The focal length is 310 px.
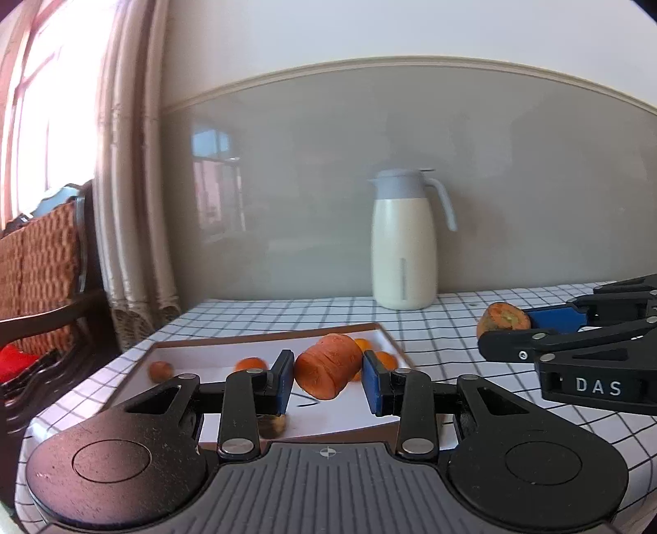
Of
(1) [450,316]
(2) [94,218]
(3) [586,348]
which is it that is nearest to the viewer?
(3) [586,348]

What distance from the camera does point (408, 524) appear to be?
38 millimetres

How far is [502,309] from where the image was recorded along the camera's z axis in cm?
17.4

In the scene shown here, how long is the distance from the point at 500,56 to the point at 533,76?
0.10 metres

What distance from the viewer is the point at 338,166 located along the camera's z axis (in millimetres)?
651

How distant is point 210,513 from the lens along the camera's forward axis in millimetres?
39

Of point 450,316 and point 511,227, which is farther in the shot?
point 511,227

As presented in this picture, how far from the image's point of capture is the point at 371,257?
2.252ft

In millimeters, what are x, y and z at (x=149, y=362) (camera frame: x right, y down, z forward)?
(-243, 107, 357)

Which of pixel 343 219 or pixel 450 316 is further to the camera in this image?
pixel 343 219

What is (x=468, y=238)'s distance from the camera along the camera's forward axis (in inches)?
25.21

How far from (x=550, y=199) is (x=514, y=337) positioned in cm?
65.8

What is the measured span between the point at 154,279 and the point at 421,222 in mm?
639

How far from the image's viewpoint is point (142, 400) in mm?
76

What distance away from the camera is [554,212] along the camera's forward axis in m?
0.59

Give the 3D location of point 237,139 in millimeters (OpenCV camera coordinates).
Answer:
(-222, -353, 669)

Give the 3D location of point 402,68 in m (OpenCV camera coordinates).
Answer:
(0.172, -0.498, 0.570)

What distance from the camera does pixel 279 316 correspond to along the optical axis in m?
0.60

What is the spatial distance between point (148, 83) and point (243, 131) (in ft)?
1.04

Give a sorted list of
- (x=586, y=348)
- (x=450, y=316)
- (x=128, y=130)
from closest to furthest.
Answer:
(x=586, y=348) → (x=450, y=316) → (x=128, y=130)

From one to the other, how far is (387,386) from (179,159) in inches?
32.13

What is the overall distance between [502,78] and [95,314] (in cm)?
121.1
